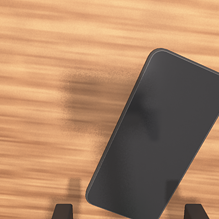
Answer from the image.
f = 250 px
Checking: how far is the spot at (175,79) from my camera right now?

About 19.9 cm

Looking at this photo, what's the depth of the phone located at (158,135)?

About 21.3 cm

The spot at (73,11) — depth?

About 19.3 cm

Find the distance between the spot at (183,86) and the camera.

About 20.1 cm

